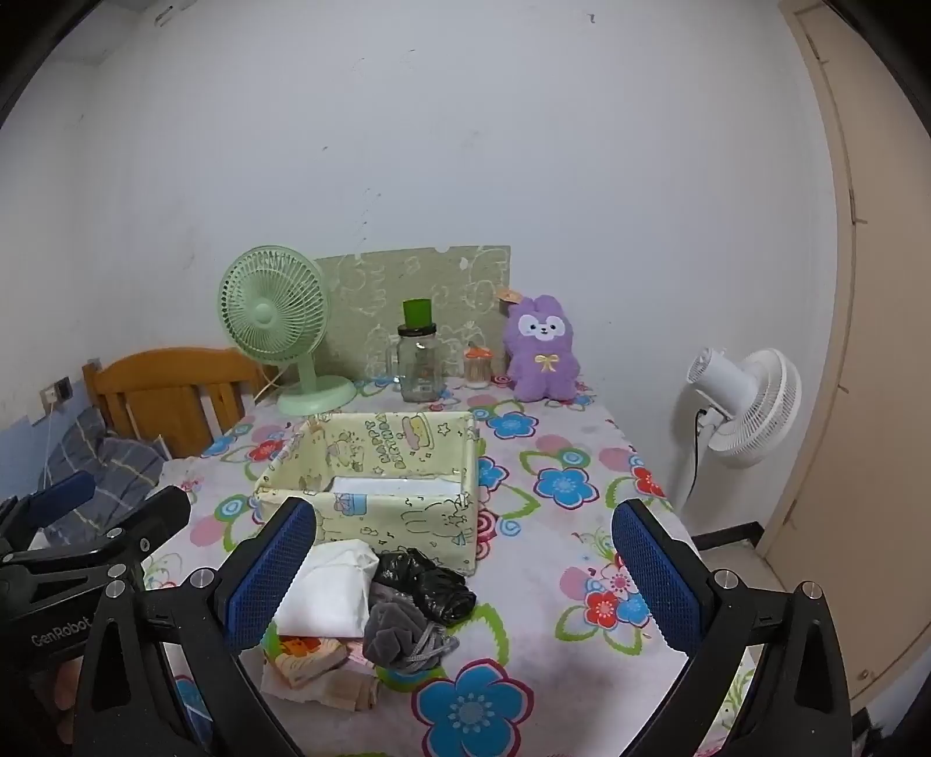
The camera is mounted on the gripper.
Suppose the white fan at (754, 395) gets nudged to the left in the picture; would it end up more centred? -> yes
Would shifting the white fan at (754, 395) a little to the left in the picture bring it closer to the green lid at (418, 314) there? -> yes
